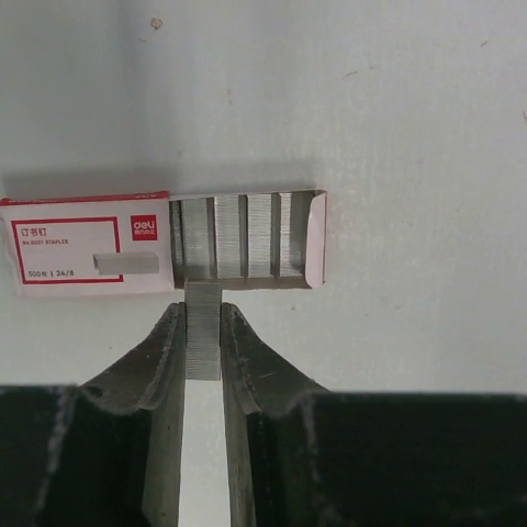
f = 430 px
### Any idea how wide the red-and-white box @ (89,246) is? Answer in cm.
3.8 centimeters

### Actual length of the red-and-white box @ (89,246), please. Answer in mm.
64 millimeters

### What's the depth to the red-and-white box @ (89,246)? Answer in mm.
166 millimeters

